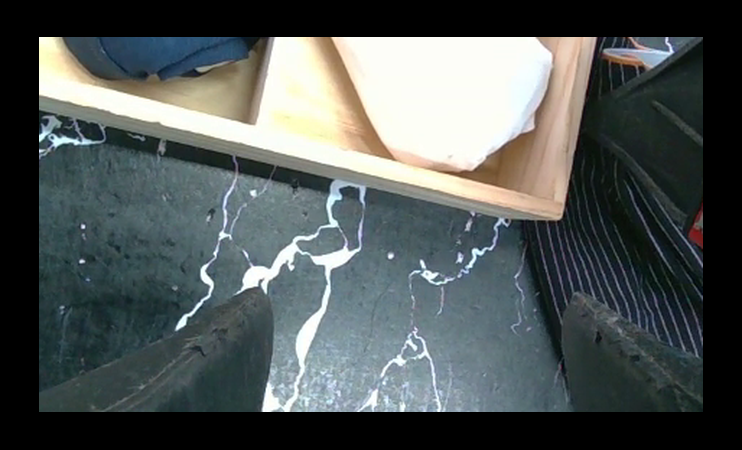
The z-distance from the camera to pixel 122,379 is 9 centimeters.
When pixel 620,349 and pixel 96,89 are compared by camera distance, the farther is pixel 96,89.
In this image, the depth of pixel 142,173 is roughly 24 centimeters.
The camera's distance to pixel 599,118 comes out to 24 centimeters.
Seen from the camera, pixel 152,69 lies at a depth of 20 centimeters.
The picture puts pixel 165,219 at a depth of 24 centimeters.
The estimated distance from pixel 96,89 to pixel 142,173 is 5 centimeters.
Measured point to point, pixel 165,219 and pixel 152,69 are 6 centimeters apart.
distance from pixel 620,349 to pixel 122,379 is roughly 8 centimeters
